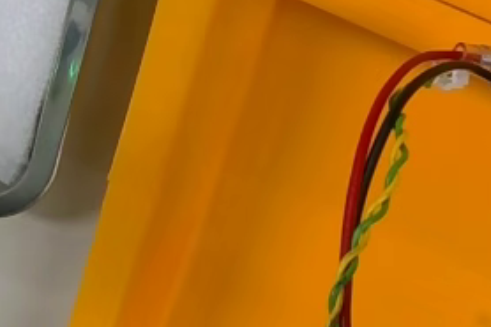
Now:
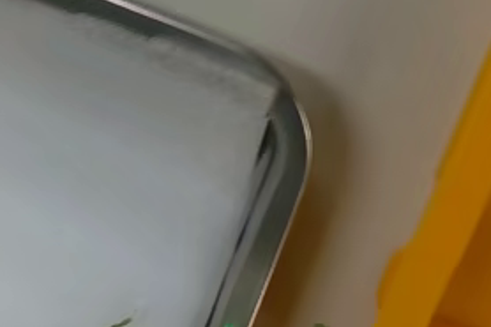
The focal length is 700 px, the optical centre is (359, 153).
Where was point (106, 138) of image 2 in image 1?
out of view
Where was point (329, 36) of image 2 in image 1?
out of view
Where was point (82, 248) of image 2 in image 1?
out of view
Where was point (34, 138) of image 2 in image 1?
out of view
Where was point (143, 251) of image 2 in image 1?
out of view
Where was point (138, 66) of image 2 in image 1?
out of view
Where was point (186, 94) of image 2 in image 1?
out of view
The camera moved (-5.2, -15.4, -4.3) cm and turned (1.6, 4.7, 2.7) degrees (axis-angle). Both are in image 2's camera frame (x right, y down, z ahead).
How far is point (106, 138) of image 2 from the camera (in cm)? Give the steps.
In image 1: out of view, so can't triangulate
Depth by eye ≈ 27.3 cm
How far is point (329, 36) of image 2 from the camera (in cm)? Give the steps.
In image 1: out of view, so can't triangulate
Depth by eye ≈ 26.5 cm
